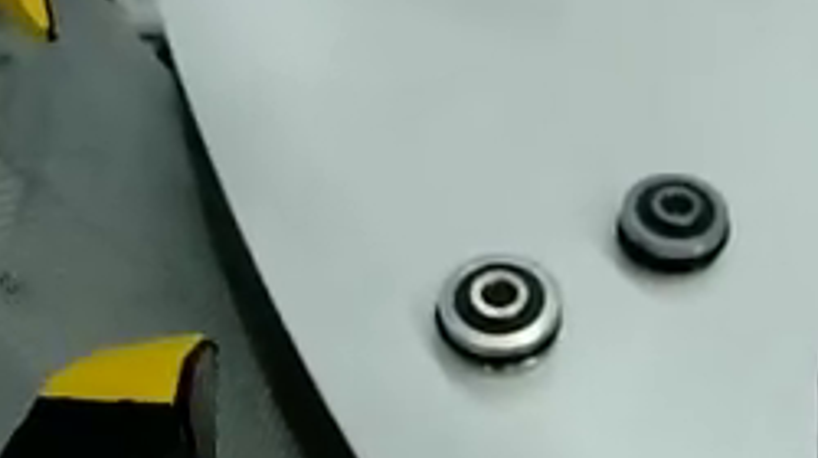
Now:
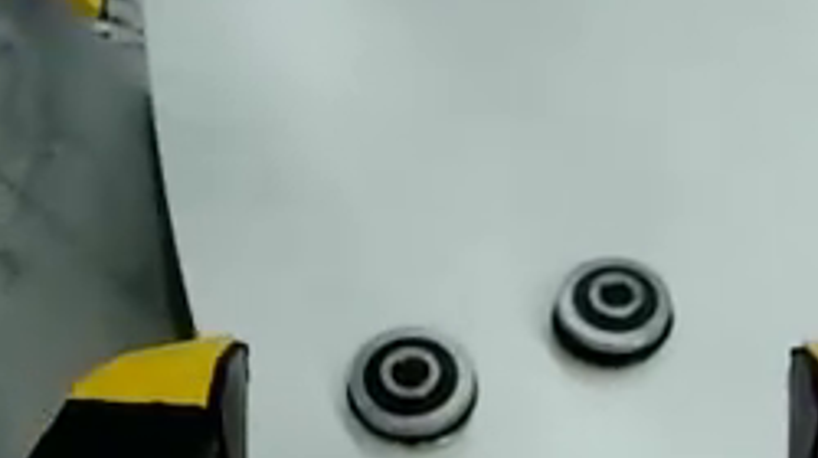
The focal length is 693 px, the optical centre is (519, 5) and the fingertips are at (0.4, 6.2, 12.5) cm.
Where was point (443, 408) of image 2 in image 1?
[533, 327]
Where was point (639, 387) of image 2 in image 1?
[703, 294]
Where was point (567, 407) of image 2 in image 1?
[640, 317]
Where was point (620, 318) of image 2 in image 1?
[682, 226]
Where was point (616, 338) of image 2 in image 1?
[681, 245]
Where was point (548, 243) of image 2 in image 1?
[588, 174]
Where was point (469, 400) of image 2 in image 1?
[556, 317]
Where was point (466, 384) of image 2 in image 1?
[552, 301]
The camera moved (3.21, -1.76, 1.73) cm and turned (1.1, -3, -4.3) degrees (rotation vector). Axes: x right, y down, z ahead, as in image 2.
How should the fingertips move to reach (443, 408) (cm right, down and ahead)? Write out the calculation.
Match in image 1: (533, 327)
Lens distortion: too large to triangulate
Depth ≈ 19.1 cm
Right of the camera ≈ -2.4 cm
Down from the camera ≈ 12.7 cm
From the fingertips = (right, down, depth) − fingertips = (-2.4, 12.7, 19.1) − (0.4, 6.2, 12.5) = (-2.8, 6.5, 6.6) cm
Between the fingers? no
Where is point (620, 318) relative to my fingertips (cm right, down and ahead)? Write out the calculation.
Match in image 1: (682, 226)
Lens distortion: noticeable, but triangulation still works here
With the camera's turn undone = (682, 226) rotated by (-1.1, 3, 4.3) degrees = (704, 257)
Shift in x = 704 − 620 = 84 px
Pixels from centre = 704 − 519 = 185 px
Depth = (focal length × move right − pixels from centre × move ahead) ÷ shift = (693 × 3.21 − 185 × 1.73) ÷ 84 = (2224.53 − 320.05) ÷ 84 = 1904.48 ÷ 84 = 22.7 cm
Right of the camera ≈ 3.6 cm
Down from the camera ≈ 11.1 cm
From the fingertips = (right, down, depth) − fingertips = (3.6, 11.1, 22.7) − (0.4, 6.2, 12.5) = (3.2, 4.9, 10.2) cm
Between the fingers? no
